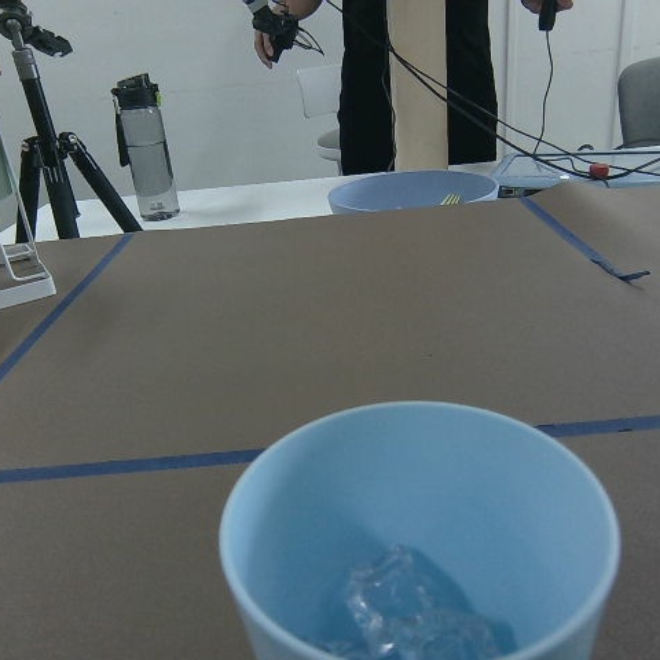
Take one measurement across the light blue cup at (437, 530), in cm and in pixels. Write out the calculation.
Physical span: about 8.2 cm
Endpoints: (220, 530), (618, 530)
Span in pixels = 618 - 220 = 398 px
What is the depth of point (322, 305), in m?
0.44
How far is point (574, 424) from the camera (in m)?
0.29
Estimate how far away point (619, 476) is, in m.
0.26
